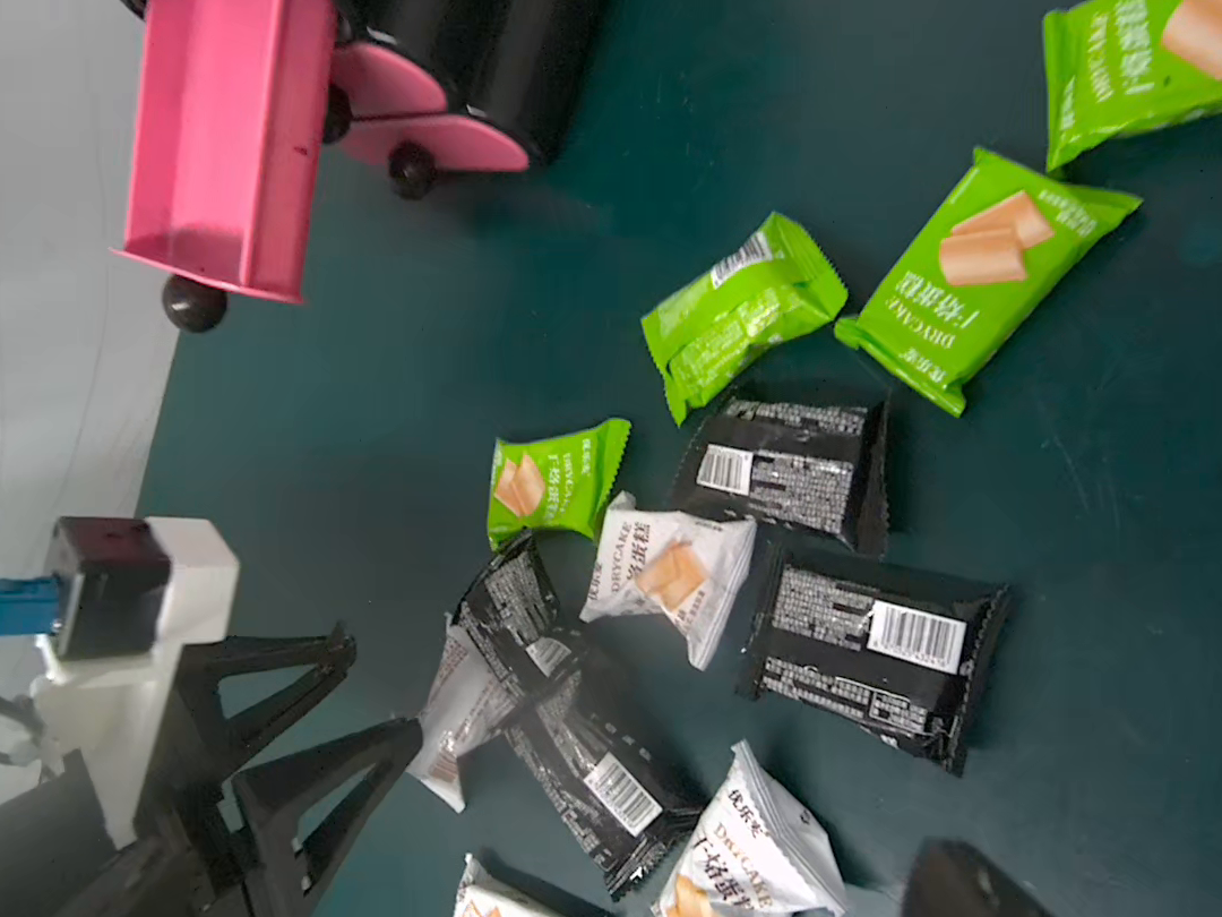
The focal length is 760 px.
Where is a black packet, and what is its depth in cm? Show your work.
Location: (869, 640)
Edge pixels: (849, 719), (893, 566)
Size in pixels = √((893 - 849)² + (719 - 566)²) = 159 px
True size ≈ 5.1 cm
Distance from the camera = focal length · true size / size in pixels = 760 · 5.1 / 159 = 24.4 cm
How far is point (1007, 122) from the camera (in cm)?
27.3
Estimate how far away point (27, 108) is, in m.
0.712
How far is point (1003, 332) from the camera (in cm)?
24.9
